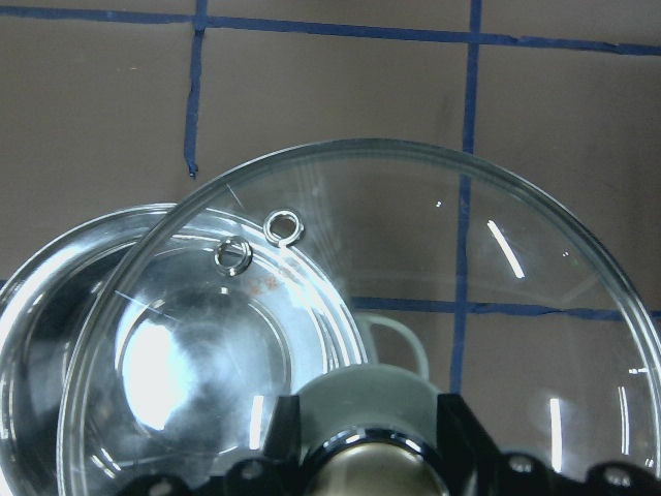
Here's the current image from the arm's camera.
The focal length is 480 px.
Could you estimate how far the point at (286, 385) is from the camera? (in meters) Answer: 0.281 meters.
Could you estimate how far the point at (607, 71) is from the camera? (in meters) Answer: 0.424 meters.
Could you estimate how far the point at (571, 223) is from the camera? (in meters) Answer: 0.207 meters.
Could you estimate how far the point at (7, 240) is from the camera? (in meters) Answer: 0.406 meters.
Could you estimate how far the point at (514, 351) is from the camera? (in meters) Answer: 0.415 meters.
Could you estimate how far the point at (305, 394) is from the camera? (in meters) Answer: 0.159 meters.
